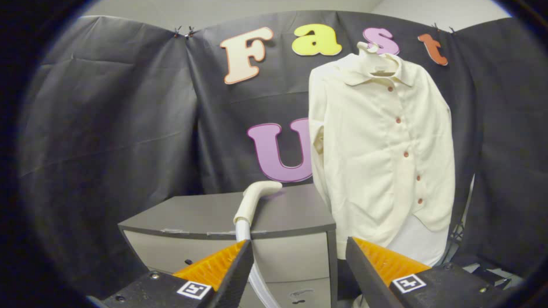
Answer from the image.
The distance of the surface at <369, 298> from the surface at <332, 194> is about 36.9 cm.
Comparing the surface at <369, 298> and the surface at <412, 101>, the smaller distance from the camera belongs to the surface at <369, 298>.
The actual distance between the surface at <316, 141> and the surface at <431, 80> is close to 45.7 cm.
The surface at <331, 148> is at a depth of 42.7 cm.
The surface at <316, 141> has a depth from the camera of 43.7 cm.
The estimated depth of the surface at <332, 194> from the camera is 42.3 cm.
Measured point to point, the surface at <331, 148> and the surface at <412, 101> are 28.0 cm apart.
The surface at <407, 70> is at a depth of 40.6 cm.
